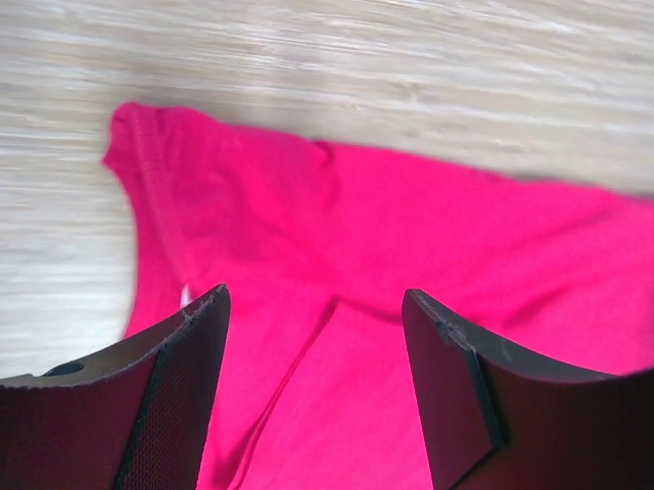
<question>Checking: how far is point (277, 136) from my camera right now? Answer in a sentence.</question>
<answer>It's roughly 24.3 cm from the lens.</answer>
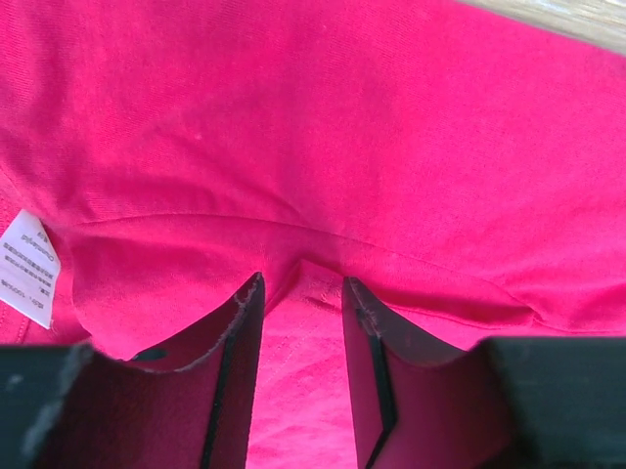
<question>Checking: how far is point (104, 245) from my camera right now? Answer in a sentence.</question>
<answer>It's roughly 14.8 cm from the lens.</answer>
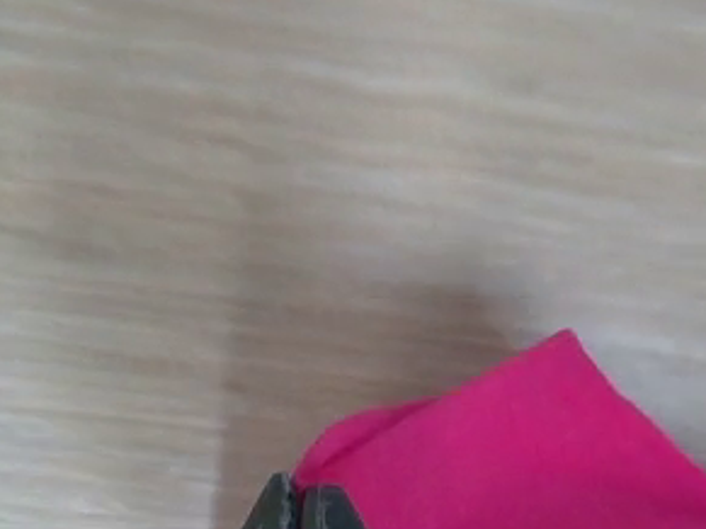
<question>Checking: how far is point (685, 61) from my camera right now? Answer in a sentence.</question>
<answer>It's roughly 33.3 cm from the lens.</answer>
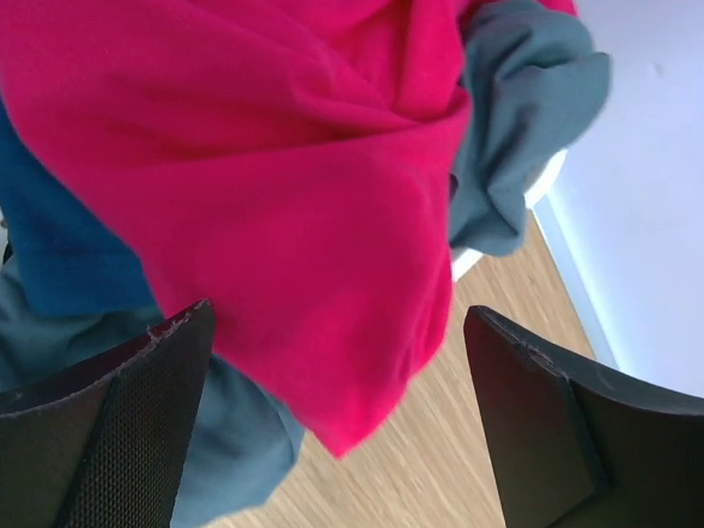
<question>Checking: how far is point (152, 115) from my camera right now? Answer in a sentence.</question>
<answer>It's roughly 13.9 cm from the lens.</answer>
